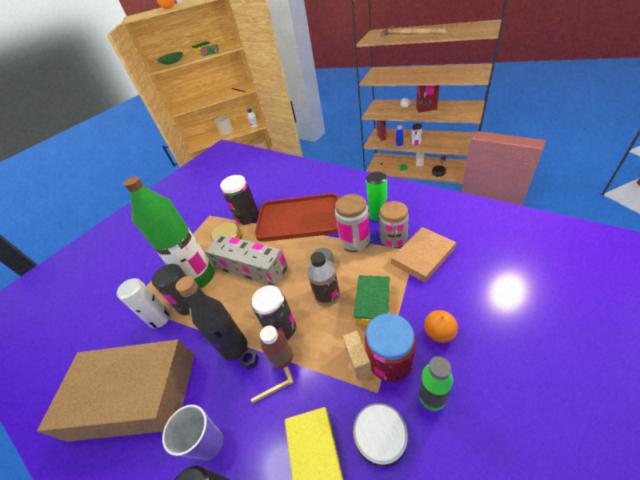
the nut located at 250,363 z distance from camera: 0.631 m.
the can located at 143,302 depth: 0.684 m.
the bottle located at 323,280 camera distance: 0.647 m.
